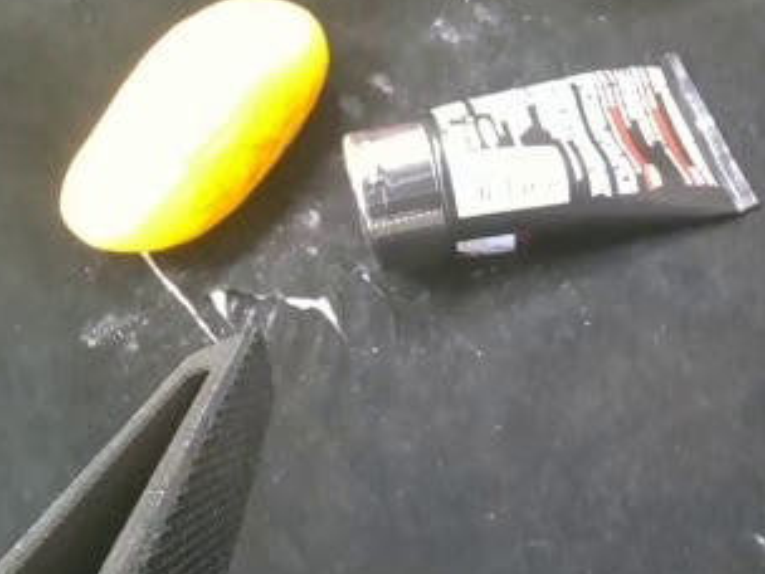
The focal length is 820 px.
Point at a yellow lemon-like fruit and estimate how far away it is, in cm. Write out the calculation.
Position in the image: (200, 122)
Endpoints: (105, 248), (289, 2)
Size in pixels = √((289 - 105)² + (248 - 2)²) = 307 px
True size ≈ 11.6 cm
Distance from the camera = focal length · true size / size in pixels = 820 · 11.6 / 307 = 31.0 cm
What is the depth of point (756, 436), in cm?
24.6
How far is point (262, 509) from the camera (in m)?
0.27
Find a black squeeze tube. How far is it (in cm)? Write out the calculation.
Position in the image: (587, 152)
Endpoints: (359, 206), (721, 131)
Size in pixels = √((721 - 359)² + (206 - 131)²) = 370 px
True size ≈ 13.0 cm
Distance from the camera = focal length · true size / size in pixels = 820 · 13.0 / 370 = 28.8 cm
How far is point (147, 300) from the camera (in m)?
0.32
